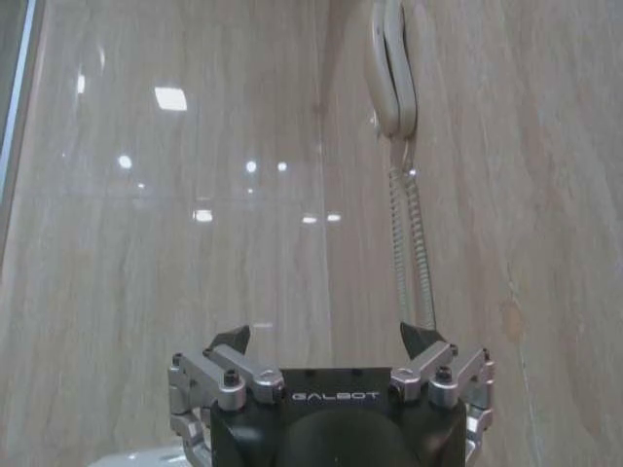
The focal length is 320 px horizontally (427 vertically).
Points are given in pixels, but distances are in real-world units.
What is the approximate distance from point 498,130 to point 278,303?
78.5cm

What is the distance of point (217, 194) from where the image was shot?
1061 mm

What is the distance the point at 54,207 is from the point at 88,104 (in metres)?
0.297

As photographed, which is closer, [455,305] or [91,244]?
[455,305]

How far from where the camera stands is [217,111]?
45.27 inches

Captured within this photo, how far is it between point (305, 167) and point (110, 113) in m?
0.688

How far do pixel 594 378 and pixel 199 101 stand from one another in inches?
47.51

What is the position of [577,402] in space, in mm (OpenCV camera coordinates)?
(186, 87, 220)

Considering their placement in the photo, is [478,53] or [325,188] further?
[325,188]

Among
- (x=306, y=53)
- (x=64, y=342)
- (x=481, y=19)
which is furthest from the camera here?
(x=306, y=53)

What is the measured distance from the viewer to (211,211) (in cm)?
104.2

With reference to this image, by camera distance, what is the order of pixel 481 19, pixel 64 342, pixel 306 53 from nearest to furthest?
pixel 481 19, pixel 64 342, pixel 306 53

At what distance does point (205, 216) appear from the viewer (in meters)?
1.033

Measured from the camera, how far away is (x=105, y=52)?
3.709 feet

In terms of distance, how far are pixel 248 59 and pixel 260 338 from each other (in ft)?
2.649

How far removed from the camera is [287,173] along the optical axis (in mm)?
1121

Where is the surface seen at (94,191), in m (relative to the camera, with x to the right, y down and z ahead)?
(-0.704, -0.114, 0.994)

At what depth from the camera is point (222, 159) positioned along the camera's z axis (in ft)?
3.612

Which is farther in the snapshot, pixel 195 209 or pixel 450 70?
pixel 195 209

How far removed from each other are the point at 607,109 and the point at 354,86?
629mm

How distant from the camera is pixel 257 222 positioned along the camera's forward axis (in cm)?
105.6

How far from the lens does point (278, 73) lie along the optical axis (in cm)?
123.6

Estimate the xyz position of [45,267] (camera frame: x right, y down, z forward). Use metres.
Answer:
(-0.788, 0.063, 0.906)
